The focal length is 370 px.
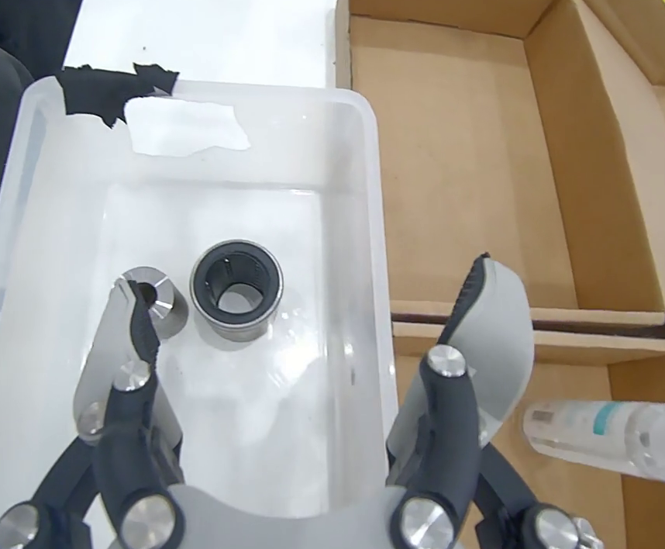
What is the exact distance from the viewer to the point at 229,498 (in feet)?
0.77

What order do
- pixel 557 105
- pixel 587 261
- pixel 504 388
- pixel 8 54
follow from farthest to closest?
pixel 8 54
pixel 557 105
pixel 587 261
pixel 504 388

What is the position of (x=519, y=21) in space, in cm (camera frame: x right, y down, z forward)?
(19.0, -25.7, 37.3)

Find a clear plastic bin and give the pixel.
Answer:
(356, 132)

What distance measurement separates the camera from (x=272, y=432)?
0.25 metres

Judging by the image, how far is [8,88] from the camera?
0.43 metres

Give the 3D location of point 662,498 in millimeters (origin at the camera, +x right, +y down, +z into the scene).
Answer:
(228, 155, 251)

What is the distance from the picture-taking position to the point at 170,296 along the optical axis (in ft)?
0.71

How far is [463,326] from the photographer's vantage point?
0.10 meters

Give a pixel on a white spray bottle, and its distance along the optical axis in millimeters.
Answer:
(642, 440), 188 millimeters

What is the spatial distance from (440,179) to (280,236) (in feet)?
0.49

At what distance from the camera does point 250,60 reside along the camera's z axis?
13.21 inches

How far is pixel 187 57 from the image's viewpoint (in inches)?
12.80

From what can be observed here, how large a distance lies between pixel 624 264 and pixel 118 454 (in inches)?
13.22

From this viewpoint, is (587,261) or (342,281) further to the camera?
(587,261)

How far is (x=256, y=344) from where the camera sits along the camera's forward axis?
265mm

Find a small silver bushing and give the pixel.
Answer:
(155, 300)

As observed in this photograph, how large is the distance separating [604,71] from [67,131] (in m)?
0.41

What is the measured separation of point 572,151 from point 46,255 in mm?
423

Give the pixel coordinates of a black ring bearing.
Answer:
(236,288)

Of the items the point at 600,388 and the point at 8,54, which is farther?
the point at 8,54
